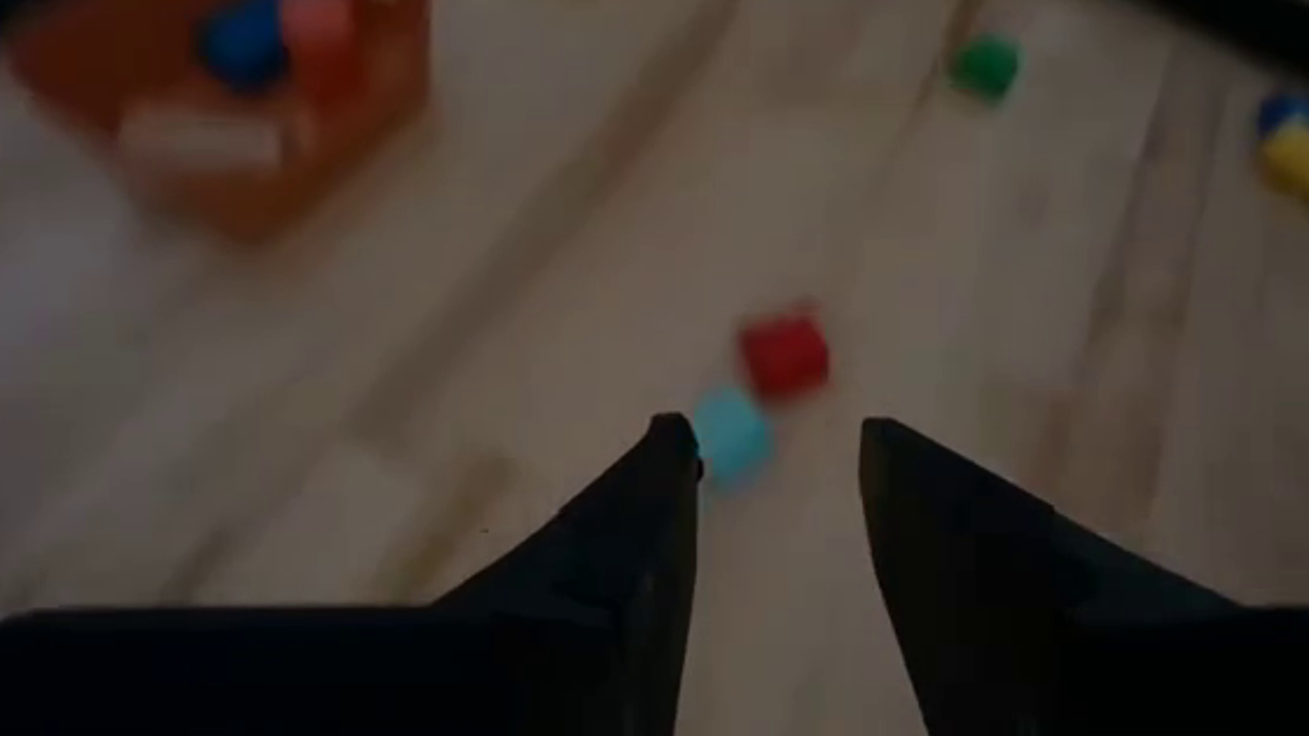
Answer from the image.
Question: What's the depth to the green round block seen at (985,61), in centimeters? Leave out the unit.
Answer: 45.6

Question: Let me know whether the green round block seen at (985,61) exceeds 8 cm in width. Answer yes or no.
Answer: No.

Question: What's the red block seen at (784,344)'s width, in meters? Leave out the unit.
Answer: 0.037

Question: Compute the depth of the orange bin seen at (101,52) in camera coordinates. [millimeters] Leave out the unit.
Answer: 314

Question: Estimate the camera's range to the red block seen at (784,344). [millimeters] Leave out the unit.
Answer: 332

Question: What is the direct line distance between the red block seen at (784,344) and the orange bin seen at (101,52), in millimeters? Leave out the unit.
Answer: 314

